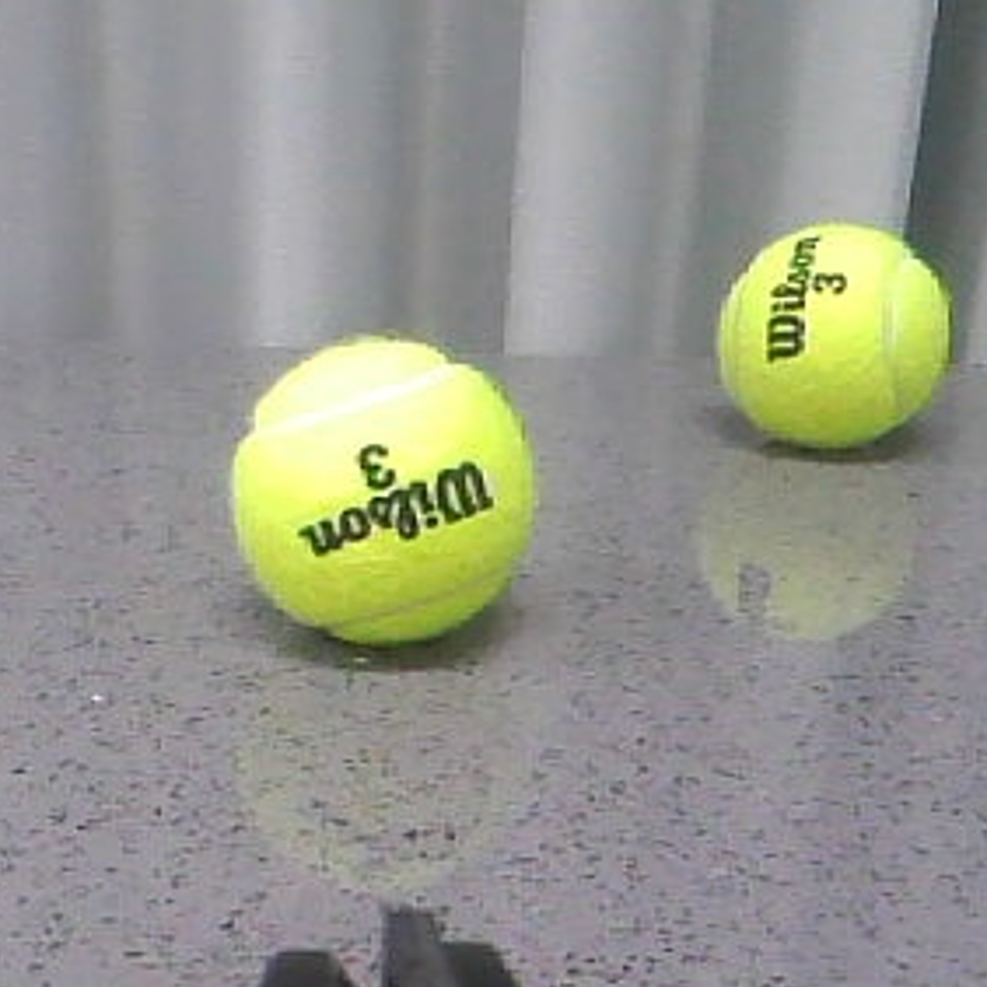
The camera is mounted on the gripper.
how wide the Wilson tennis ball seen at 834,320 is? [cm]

~6.7 cm

